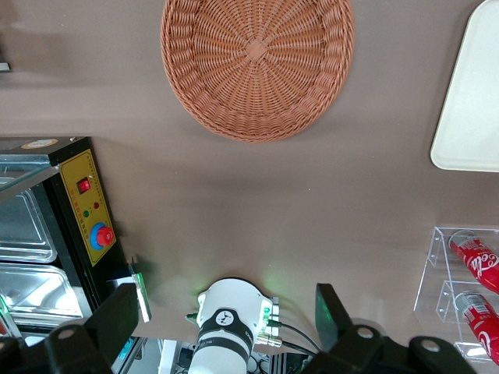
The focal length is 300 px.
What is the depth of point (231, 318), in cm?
62.9
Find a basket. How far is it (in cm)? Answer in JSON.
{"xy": [255, 68], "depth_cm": 50.9}
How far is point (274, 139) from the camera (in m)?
0.52
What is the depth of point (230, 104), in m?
0.54
